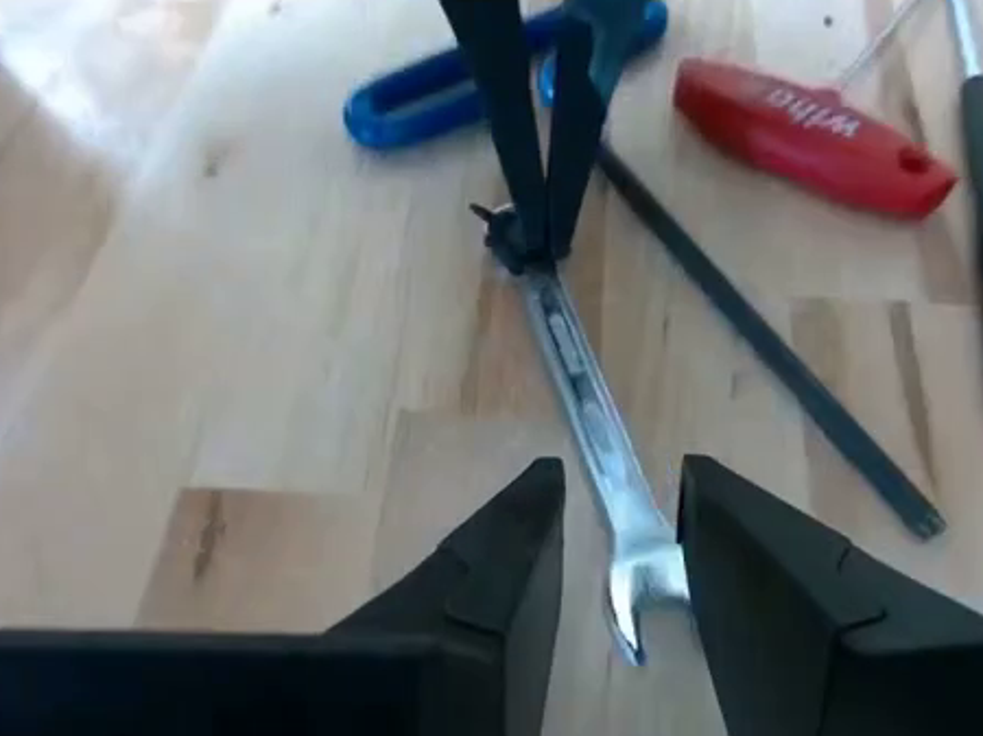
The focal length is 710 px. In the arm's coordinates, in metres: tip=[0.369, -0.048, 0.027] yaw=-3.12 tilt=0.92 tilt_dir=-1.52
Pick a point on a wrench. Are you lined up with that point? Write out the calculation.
Wrench: pixel (595, 435)
Where the gripper would land if lowered vertically: (627, 544)
Gap right in the image ≈ -0.006 m
Gap up in the image ≈ 0.023 m
Image right, in the arm's axes = (cos(yaw), sin(yaw)) = (cos(-3.12), sin(-3.12)) = (-1.000, -0.022)
Image up, in the arm's axes = (-sin(yaw), cos(yaw)) = (0.022, -1.000)
Move = gap right × image right + gap up × image up = -0.006 × (-1.000, -0.022) + 0.023 × (0.022, -1.000) = (0.007, -0.023) m
New position = tip + move = (0.369, -0.048) + (0.007, -0.023) = (0.376, -0.071) m
Distance to move = √(0.007² + (-0.023)²) = 0.024 m
Lined up (within 0.02 m)? 0.024 ≥ 0.02, so no
